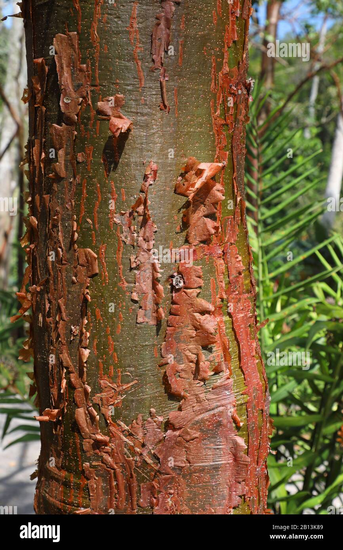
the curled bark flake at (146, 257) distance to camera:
39.2 inches.
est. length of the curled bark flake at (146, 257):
8.6 inches.
